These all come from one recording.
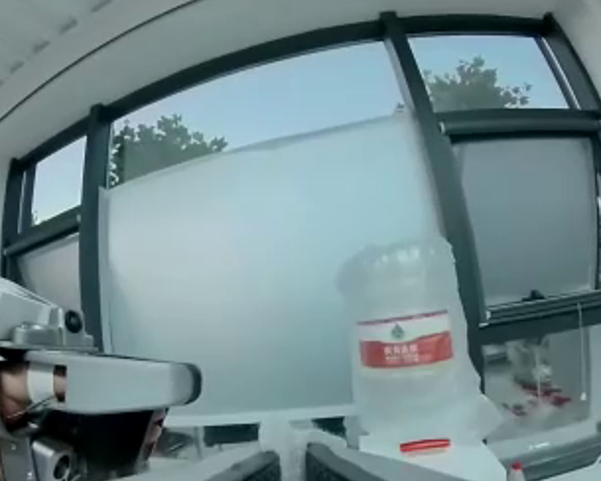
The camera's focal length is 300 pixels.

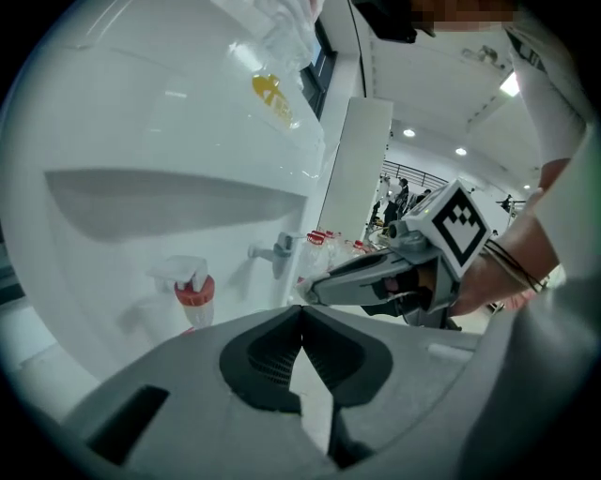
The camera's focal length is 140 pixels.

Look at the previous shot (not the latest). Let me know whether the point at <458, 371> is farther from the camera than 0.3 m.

yes

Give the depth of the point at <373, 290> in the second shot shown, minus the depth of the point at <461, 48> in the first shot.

-1.29 m

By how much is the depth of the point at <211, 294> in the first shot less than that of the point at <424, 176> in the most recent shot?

3.81 m

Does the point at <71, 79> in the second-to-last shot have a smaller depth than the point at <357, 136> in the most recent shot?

no

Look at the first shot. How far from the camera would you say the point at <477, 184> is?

1.19 m

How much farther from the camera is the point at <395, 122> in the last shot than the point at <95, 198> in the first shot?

3.39 m

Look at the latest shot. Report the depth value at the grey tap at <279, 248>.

0.17 m

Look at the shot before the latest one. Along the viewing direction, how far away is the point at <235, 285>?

1.25 m

